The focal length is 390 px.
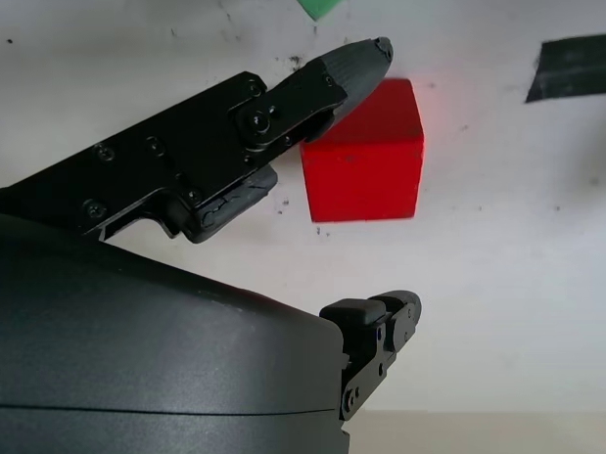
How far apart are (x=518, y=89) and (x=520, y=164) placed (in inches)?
1.95

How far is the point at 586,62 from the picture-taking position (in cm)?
16.8

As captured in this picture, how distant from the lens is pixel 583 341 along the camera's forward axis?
35.4 cm

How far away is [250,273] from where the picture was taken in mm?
310

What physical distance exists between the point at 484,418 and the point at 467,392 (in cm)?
7.1

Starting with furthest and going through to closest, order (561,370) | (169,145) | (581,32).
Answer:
(561,370) → (581,32) → (169,145)

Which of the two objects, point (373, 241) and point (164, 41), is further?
point (373, 241)

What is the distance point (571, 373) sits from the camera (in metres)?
0.405

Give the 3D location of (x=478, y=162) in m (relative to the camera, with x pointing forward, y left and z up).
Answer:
(0.215, -0.099, 0.036)

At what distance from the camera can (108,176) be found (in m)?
0.075

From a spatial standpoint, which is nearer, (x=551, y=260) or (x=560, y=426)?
(x=551, y=260)

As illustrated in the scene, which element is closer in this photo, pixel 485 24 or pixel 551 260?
pixel 485 24

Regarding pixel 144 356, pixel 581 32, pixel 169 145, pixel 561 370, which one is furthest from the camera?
pixel 561 370

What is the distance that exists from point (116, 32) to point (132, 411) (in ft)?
0.561

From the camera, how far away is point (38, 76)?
188mm

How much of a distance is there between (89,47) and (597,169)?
27.1 cm

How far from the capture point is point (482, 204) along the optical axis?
0.782 ft

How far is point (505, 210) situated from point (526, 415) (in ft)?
1.307

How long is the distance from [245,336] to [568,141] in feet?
0.690

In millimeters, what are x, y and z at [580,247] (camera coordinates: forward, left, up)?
(262, -193, -14)

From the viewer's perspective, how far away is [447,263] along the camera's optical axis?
28.7cm

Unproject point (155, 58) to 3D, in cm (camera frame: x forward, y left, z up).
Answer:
(17.9, 6.8, 7.8)

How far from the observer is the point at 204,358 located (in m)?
0.064
